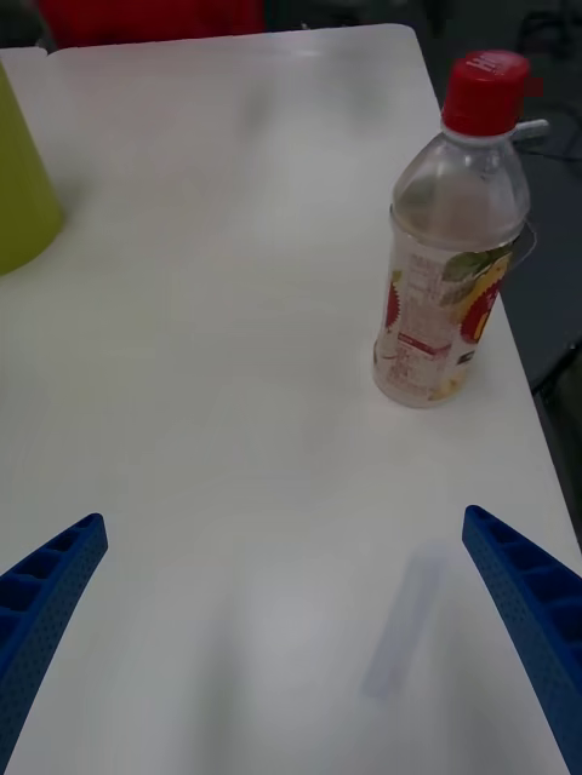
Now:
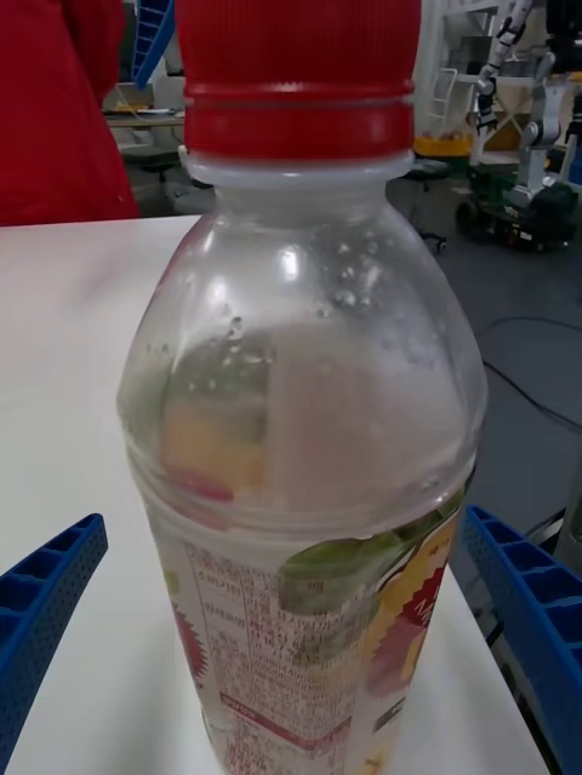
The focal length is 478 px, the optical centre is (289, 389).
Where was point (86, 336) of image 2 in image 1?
[259, 157]
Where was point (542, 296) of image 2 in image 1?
out of view
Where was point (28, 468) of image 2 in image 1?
[248, 250]
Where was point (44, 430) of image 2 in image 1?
[250, 227]
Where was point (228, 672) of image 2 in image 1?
[407, 318]
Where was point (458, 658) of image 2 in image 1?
[502, 361]
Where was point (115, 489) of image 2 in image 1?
[305, 266]
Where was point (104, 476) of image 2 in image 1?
[296, 258]
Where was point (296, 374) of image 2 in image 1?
[465, 196]
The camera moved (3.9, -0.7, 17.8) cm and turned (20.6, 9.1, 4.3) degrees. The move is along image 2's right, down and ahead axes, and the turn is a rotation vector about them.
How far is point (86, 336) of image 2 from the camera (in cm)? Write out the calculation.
Match in image 1: (259, 157)
Lens distortion: small
Without the rotation = (259, 157) rotated by (-20.6, -9.1, -4.3) degrees = (177, 347)
Parallax in x = 177 - 86 = 91 px
Pixels from centre = 177 - 289 = -112 px
Depth = (focal length * move right - pixels from centre * move ahead) / parallax = (478 * 3.9 - (-112) * 17.8) / 91 = (1864.2 - (-1993.6)) / 91 = 3857.8 / 91 = 42.4 cm
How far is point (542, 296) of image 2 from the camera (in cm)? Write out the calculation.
Match in image 1: out of view, so can't triangulate
Depth: about 235.0 cm
